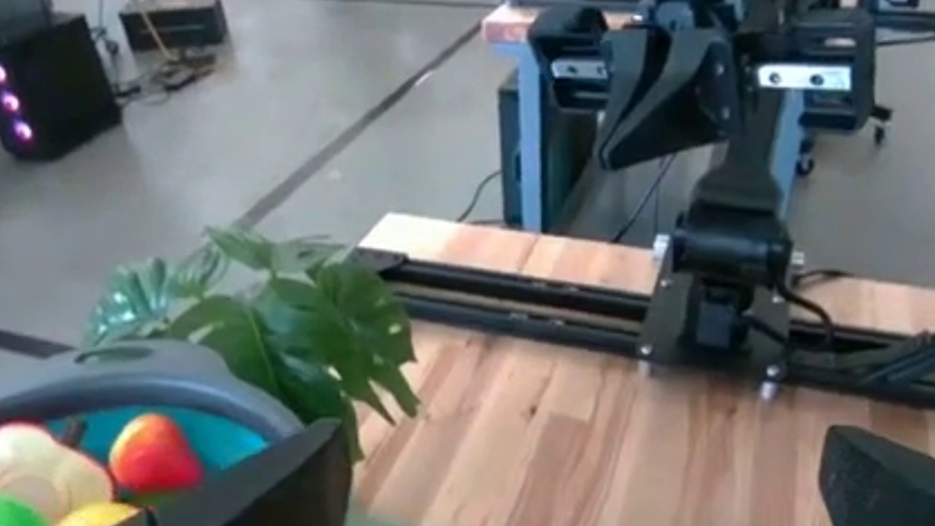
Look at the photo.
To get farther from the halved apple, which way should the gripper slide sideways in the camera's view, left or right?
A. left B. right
B. right
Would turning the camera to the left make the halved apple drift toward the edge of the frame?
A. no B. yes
A. no
